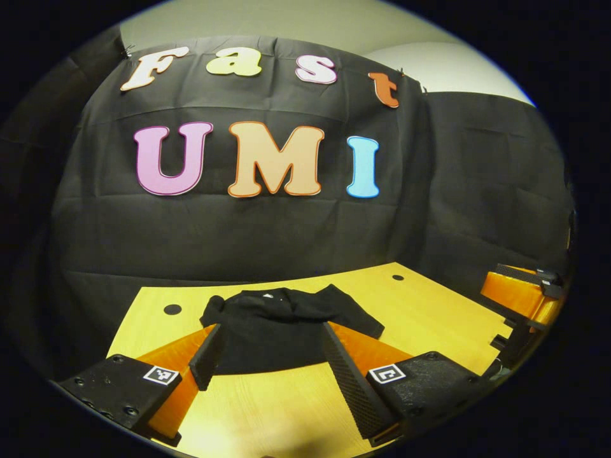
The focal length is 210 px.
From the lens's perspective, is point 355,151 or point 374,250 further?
point 374,250

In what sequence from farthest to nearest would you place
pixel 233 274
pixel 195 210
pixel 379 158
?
pixel 379 158 > pixel 233 274 > pixel 195 210

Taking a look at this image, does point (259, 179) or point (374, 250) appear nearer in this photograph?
point (259, 179)

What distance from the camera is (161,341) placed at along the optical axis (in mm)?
282

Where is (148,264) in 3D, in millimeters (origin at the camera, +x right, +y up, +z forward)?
(-566, -151, 562)

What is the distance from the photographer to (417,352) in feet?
1.05

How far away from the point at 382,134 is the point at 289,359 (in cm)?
99.2

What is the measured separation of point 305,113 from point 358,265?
760 millimetres

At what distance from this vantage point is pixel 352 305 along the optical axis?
520mm

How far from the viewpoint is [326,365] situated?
11.96 inches

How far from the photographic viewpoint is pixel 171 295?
46.9cm

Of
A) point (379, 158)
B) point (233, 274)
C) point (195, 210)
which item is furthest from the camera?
point (379, 158)

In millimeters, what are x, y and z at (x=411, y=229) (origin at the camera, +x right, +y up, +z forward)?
(533, 0, 911)

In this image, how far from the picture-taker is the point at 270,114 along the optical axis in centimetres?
63.3

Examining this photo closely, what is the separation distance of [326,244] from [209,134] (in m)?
0.65

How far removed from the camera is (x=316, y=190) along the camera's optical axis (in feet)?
2.48

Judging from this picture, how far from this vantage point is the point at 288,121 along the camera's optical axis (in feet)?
2.17

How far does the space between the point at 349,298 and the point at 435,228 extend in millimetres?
595

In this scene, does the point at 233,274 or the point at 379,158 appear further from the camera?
the point at 379,158

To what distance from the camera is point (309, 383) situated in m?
0.26

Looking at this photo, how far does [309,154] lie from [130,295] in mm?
936

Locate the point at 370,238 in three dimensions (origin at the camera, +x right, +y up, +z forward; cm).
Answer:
(28.9, -4.8, 86.5)

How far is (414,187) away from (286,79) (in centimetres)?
78.6
